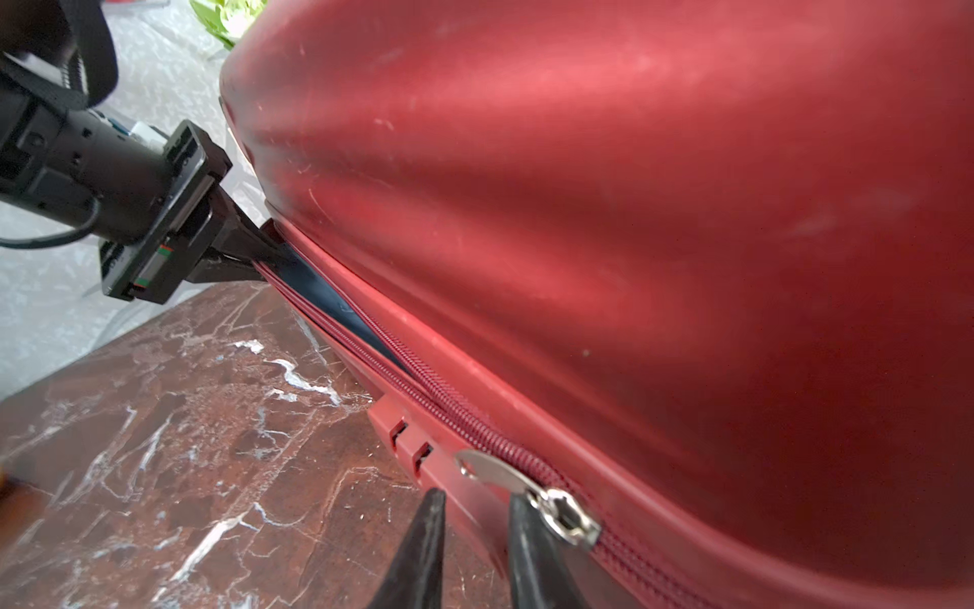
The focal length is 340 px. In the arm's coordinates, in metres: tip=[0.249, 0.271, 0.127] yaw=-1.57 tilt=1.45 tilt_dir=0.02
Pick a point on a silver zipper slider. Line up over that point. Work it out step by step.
Silver zipper slider: at (566, 518)
Where the gripper would land: below the picture
Gap right in the picture ≈ 0.022 m
Gap up in the picture ≈ -0.012 m (measured parallel to the ground, though from here the point appears above the landing spot)
Picture right, in the arm's axes = (cos(yaw), sin(yaw)) = (cos(-1.57), sin(-1.57)) = (0.001, -1.000)
Picture up, in the arm's axes = (-sin(yaw), cos(yaw)) = (1.000, 0.001)
Move = gap right × picture right + gap up × picture up = 0.022 × (0.001, -1.000) + (-0.012) × (1.000, 0.001) = (-0.012, -0.022) m
Goal = tip + move = (0.249, 0.271) + (-0.012, -0.022) = (0.237, 0.249) m
Distance to move = √((-0.012)² + (-0.022)²) = 0.025 m
Lined up already (within 0.02 m)? 0.025 ≥ 0.02, so no
